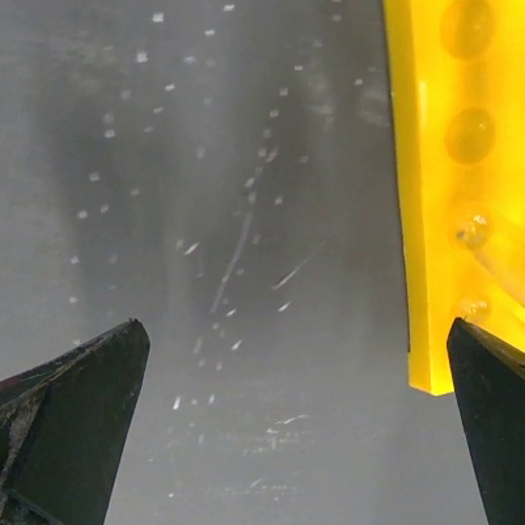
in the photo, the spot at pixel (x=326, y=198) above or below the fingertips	above
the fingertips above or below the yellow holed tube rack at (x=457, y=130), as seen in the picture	below
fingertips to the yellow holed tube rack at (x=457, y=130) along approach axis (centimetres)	4.5
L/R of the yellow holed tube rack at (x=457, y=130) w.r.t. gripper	right
